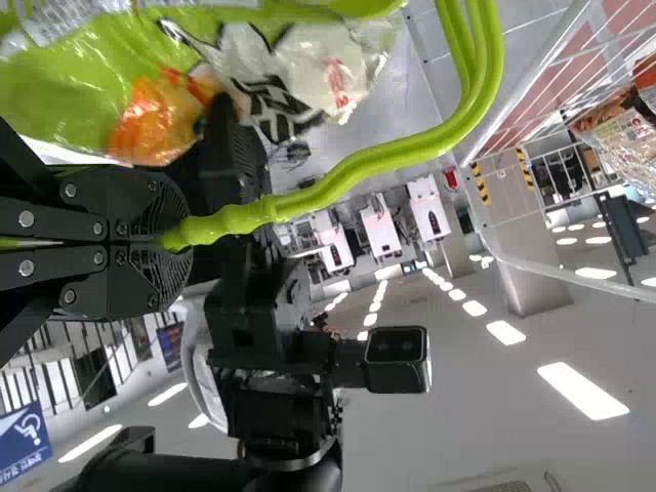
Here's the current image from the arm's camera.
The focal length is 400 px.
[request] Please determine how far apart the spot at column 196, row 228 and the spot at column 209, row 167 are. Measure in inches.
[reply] About 2.5 inches.
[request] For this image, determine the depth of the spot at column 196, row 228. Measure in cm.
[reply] About 17.8 centimetres.
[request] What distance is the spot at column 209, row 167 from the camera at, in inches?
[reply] About 9.1 inches.
